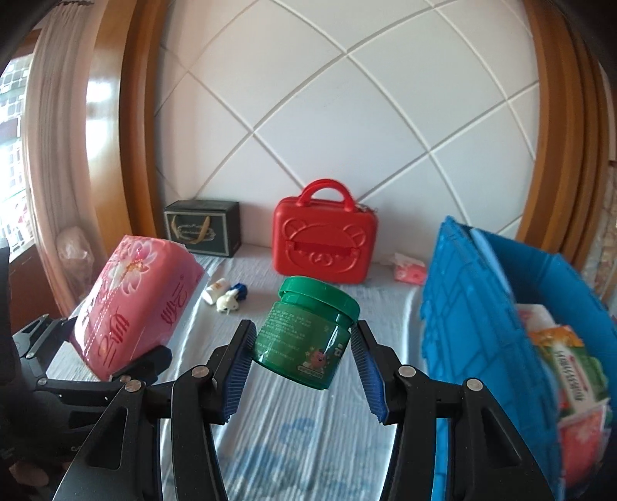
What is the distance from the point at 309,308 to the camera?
99 millimetres

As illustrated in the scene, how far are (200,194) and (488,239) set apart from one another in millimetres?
984

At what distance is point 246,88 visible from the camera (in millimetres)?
641

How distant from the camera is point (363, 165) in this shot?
0.714m

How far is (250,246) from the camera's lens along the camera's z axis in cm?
91.7

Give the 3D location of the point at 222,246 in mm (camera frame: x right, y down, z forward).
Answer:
(-287, -59, 811)

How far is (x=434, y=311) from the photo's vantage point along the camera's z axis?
1.331 ft

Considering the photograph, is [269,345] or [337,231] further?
[337,231]

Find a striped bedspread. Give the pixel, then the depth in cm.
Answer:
[309,416], 36.9 cm

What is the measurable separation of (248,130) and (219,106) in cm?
16.1

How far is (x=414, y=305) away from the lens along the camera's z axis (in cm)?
64.9

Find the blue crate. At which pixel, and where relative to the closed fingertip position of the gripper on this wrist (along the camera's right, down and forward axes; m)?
[474,335], offset (0.208, 0.052, 0.096)

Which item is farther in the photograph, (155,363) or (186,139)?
(186,139)

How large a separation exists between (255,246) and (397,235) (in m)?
0.538

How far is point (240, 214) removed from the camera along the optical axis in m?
0.881

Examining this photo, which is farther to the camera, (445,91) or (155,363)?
(445,91)

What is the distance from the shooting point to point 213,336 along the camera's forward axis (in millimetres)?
520

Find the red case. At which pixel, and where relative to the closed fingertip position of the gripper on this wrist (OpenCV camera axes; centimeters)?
(324,247), offset (5.7, -8.1, 53.1)

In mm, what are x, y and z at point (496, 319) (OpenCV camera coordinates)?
(212, 61, 192)

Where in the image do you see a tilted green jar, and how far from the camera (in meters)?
(307, 333), 0.093 meters

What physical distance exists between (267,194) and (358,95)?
0.470m
